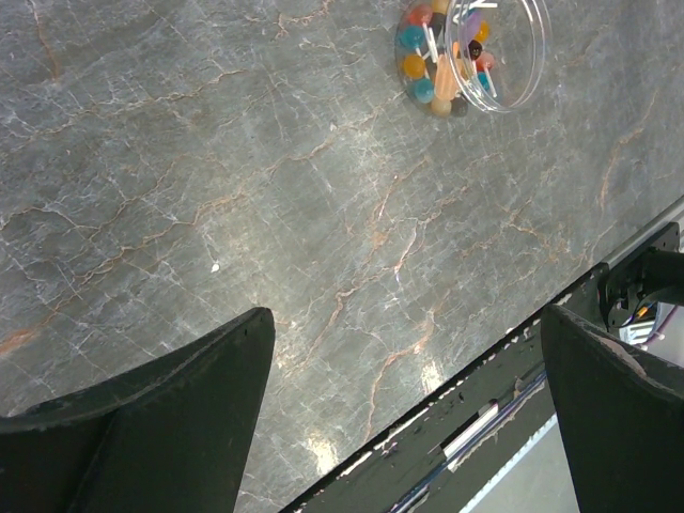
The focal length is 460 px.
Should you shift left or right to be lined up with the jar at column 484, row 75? I'm going with right.
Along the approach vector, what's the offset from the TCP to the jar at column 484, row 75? 23.2 centimeters more.
